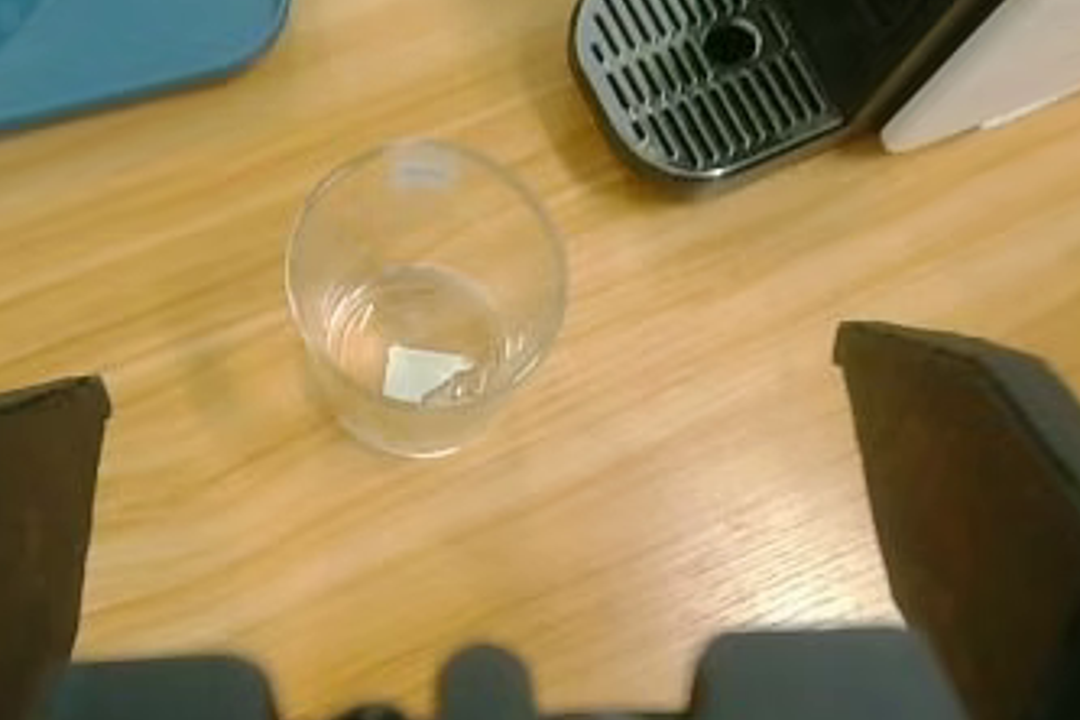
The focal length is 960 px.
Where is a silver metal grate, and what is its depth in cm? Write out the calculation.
Pixel: (698, 79)
Opposite edges: (601, 111), (784, 20)
Size in the image = sqrt((784 - 601)^2 + (111 - 20)^2) = 204 px
Real size ≈ 7.3 cm
Depth = focal length * real size / size in the image = 960 * 7.3 / 204 = 34.4 cm
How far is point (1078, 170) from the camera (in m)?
0.355
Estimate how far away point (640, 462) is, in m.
0.321
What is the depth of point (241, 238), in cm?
32.4
